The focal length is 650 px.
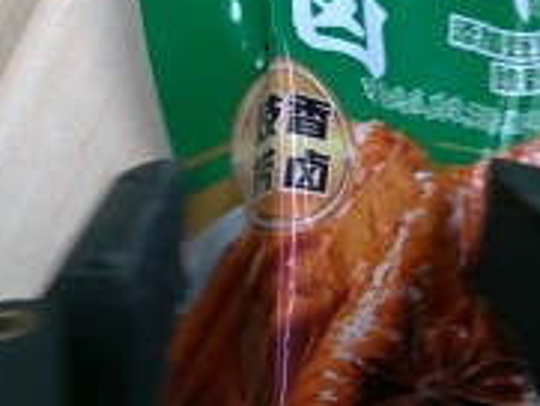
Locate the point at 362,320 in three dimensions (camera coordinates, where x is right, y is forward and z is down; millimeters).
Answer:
(12, 82, 15)

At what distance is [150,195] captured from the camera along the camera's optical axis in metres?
0.084

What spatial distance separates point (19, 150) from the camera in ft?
0.386

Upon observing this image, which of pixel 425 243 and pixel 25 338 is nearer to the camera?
pixel 25 338

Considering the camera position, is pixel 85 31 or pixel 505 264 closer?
pixel 505 264

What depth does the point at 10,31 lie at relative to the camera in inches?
4.94

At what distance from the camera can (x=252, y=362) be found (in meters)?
0.083

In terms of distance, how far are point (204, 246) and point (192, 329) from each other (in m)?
0.012

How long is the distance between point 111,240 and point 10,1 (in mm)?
78

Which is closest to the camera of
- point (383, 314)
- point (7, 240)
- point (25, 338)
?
point (25, 338)

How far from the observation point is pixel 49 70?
4.86 inches

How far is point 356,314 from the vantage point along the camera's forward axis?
0.082 meters

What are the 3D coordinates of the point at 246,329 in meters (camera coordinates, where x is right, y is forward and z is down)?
(-0.003, 0.084, 0.016)

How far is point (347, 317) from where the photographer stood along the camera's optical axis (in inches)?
3.24

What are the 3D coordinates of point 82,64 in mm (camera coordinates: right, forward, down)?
(-36, 124, -27)

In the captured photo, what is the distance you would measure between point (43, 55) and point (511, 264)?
0.093 m

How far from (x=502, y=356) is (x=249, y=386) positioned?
0.033 meters

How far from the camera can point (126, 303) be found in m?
0.068

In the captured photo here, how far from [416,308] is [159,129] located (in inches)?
2.29

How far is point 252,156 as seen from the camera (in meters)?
0.092

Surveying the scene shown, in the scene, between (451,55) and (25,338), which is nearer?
(25,338)

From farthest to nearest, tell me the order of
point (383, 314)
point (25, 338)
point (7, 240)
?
1. point (7, 240)
2. point (383, 314)
3. point (25, 338)
